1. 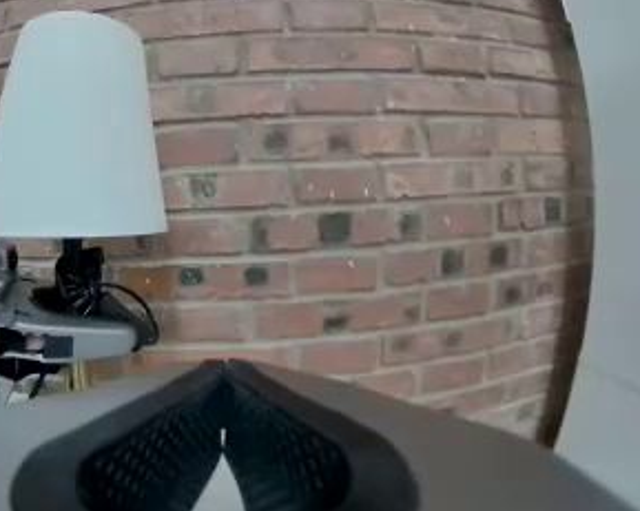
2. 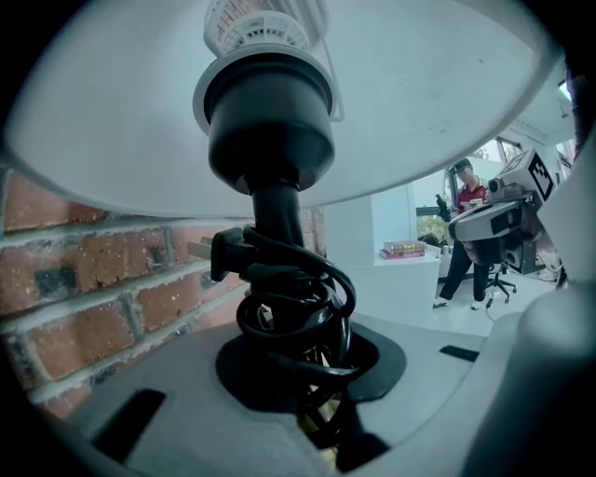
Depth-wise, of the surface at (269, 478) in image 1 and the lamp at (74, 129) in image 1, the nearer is the surface at (269, 478) in image 1.
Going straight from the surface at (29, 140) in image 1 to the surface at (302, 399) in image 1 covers 231 millimetres.
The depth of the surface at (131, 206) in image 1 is 202 millimetres.
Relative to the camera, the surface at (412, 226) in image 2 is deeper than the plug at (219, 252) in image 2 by 1541 millimetres.
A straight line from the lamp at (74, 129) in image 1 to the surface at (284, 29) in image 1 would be 331 millimetres long.
